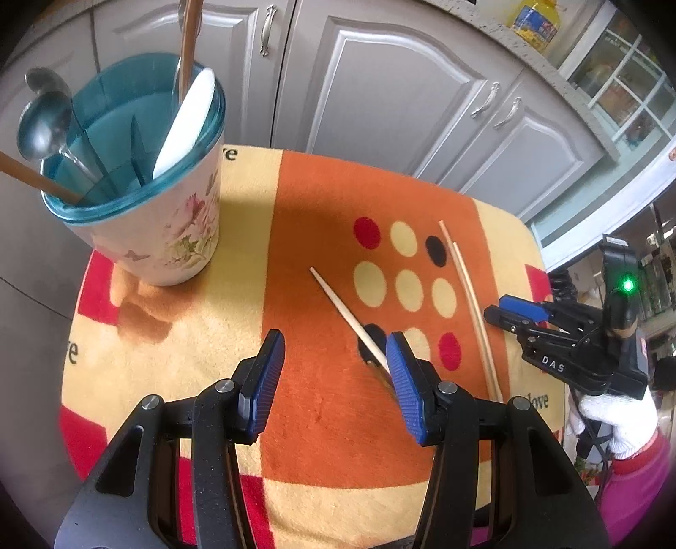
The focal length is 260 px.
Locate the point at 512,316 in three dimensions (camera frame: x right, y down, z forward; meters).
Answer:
(0.162, 0.037, 0.195)

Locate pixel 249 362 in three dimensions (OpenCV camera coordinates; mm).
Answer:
(-33, 33, 93)

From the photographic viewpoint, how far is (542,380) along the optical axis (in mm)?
234

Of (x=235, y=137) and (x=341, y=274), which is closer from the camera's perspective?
(x=341, y=274)

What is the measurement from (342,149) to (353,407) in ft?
1.818

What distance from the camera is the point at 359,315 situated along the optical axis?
211 mm

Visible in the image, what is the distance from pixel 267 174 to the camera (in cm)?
24.6

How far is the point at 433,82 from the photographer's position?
1.229ft

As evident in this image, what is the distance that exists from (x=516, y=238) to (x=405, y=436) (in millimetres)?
320

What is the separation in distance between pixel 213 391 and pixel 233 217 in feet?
0.586

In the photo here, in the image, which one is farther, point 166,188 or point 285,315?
point 285,315

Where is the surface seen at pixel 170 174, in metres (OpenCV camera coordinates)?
(-0.071, -0.044, 0.090)

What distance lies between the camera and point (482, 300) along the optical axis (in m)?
0.253

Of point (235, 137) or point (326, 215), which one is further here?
point (235, 137)

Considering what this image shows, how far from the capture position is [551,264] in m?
0.661

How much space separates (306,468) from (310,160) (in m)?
0.292

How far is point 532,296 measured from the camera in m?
0.283

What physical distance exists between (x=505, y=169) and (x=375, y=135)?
1.239 feet

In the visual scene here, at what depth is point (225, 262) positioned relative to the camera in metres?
0.200

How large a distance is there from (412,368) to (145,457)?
3.66 inches

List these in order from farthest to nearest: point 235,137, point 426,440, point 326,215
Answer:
1. point 235,137
2. point 326,215
3. point 426,440

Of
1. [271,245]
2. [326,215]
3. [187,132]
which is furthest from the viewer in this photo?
[326,215]

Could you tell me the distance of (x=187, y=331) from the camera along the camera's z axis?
0.171 m
